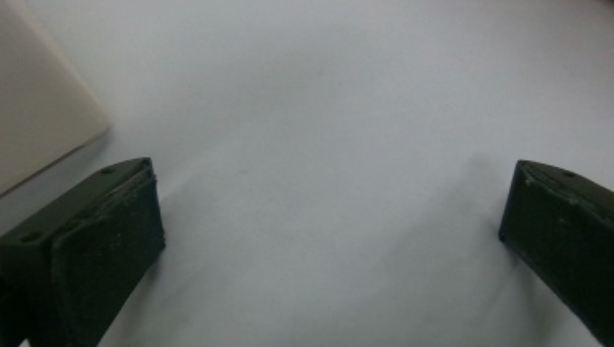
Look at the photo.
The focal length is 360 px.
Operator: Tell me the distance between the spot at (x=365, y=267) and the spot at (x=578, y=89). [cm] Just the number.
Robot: 9.9
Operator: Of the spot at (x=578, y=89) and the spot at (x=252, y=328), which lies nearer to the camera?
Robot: spot at (x=252, y=328)
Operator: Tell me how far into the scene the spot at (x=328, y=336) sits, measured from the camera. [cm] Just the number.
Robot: 8.7
